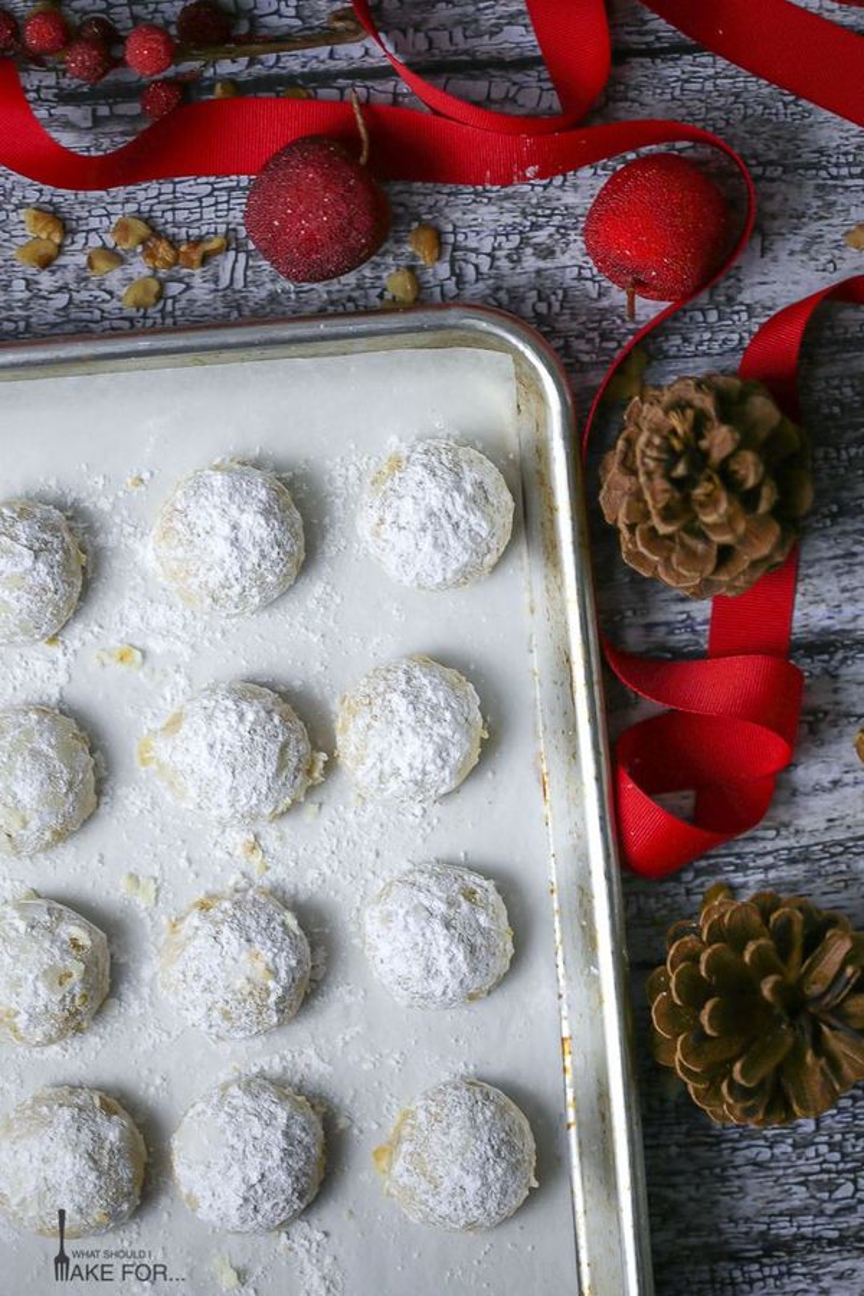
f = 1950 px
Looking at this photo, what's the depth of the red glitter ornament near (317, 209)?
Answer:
Depth: 42.0 centimeters.
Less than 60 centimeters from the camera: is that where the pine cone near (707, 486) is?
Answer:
Yep
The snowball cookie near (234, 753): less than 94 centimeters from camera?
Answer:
Yep
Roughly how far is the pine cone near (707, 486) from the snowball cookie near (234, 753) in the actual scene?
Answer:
That's roughly 11.8 centimeters.
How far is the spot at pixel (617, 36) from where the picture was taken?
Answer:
Roughly 45.1 centimeters from the viewpoint.
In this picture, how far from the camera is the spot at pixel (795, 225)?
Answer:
45.0 centimeters or so.
